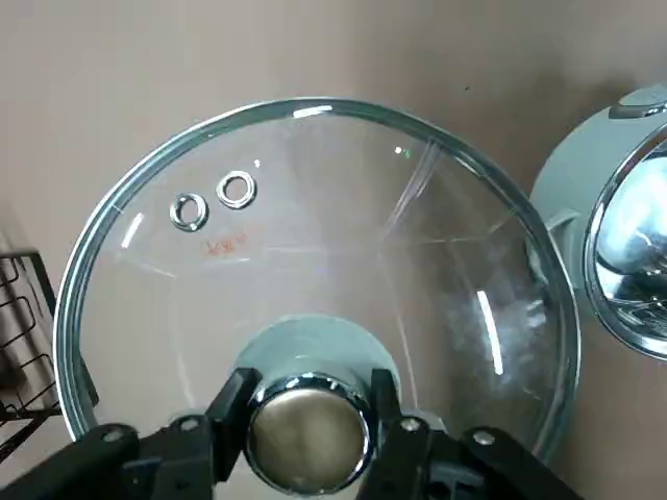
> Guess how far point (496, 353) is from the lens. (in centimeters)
approximately 22 centimeters
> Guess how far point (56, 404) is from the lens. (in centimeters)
approximately 56 centimeters
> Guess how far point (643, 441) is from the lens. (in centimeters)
approximately 56 centimeters
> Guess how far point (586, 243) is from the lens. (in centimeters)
approximately 34 centimeters
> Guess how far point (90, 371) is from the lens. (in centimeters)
approximately 20 centimeters
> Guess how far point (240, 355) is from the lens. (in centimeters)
approximately 15 centimeters
